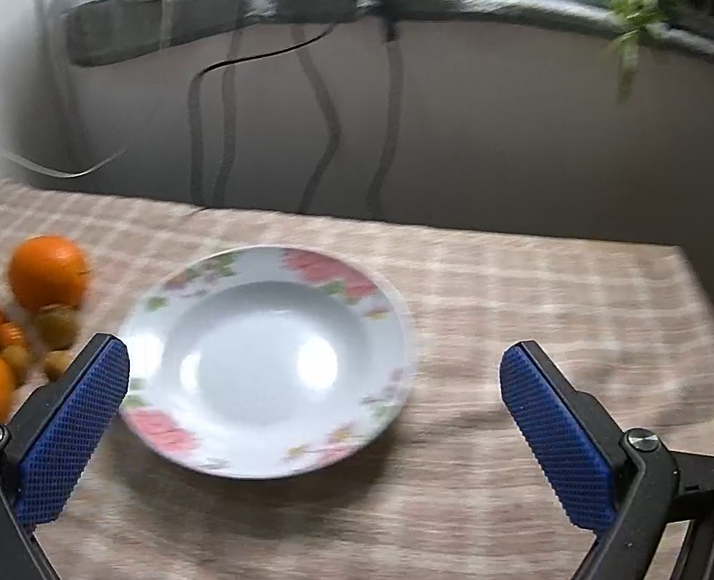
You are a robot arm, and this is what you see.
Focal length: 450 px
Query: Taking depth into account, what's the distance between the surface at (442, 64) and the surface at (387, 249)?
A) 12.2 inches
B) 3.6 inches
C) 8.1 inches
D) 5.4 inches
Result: C
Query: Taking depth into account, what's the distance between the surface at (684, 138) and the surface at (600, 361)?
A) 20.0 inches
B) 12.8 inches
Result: B
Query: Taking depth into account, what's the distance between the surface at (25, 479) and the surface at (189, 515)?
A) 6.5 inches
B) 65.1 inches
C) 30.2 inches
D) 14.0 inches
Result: A
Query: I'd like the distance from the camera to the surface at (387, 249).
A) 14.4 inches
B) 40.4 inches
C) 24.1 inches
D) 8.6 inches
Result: A
